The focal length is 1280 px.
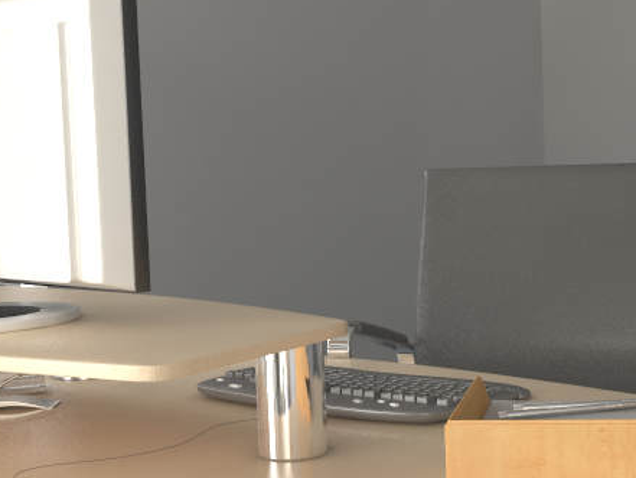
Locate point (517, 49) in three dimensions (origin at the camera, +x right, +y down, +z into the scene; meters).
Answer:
(0.89, -0.85, 5.67)

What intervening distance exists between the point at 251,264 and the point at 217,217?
0.74 ft

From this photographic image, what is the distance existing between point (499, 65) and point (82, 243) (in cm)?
426

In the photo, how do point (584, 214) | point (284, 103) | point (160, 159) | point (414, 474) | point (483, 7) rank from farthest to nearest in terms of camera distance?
point (483, 7) → point (284, 103) → point (160, 159) → point (584, 214) → point (414, 474)

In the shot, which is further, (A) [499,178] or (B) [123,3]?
(A) [499,178]

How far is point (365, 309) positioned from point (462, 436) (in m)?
3.55

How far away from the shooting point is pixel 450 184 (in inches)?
102

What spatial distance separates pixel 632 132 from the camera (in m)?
5.66

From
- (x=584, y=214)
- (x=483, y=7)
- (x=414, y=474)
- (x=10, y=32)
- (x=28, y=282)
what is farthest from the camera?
(x=483, y=7)

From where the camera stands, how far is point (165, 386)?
2.02 meters

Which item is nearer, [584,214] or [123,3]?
[123,3]

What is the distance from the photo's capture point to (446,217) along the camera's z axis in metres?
2.58

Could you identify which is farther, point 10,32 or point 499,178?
point 499,178

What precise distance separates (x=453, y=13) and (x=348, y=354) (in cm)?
321

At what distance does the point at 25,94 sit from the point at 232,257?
2.52 meters

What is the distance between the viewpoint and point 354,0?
4576 mm

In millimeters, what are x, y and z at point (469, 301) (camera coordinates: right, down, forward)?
(299, 123, 2510)

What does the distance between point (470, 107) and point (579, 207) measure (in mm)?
2867

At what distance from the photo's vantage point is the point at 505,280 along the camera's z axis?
249 centimetres

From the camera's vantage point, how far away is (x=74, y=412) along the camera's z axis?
1.85 metres

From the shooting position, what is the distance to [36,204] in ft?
4.96

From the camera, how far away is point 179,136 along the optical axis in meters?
3.82

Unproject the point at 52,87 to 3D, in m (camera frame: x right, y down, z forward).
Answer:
(-0.29, -0.17, 1.47)
